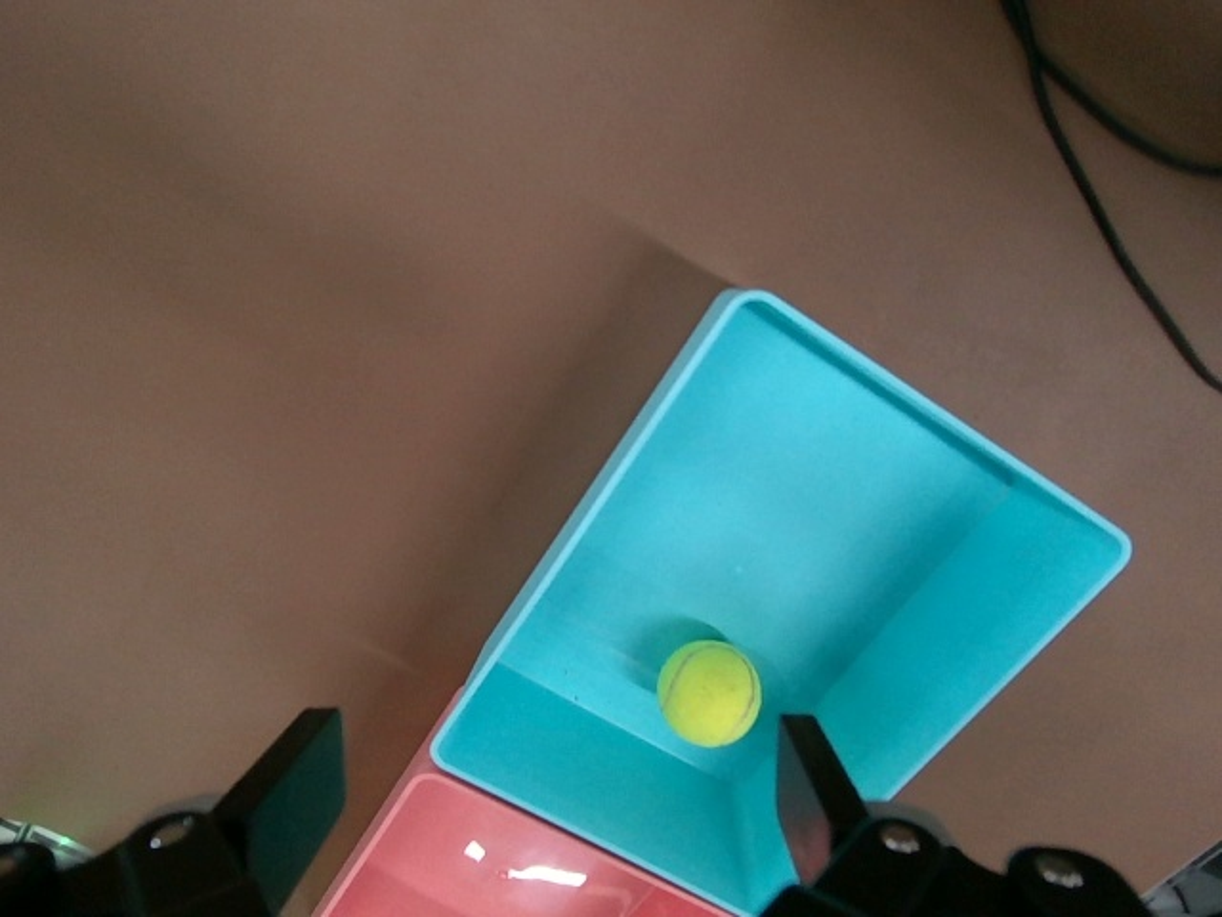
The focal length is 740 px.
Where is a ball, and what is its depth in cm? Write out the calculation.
Pixel: (711, 690)
Endpoints: (709, 639), (709, 747)
Span in the image = 747 − 639 = 108 px
Actual span ≈ 6.6 cm
Distance from the camera = focal length × actual span / span in the image = 740 × 6.6 / 108 = 45.2 cm
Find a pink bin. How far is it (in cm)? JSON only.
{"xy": [518, 870], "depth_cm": 58.5}
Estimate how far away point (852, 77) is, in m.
0.37
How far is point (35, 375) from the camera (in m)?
0.45
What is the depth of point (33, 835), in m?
0.58
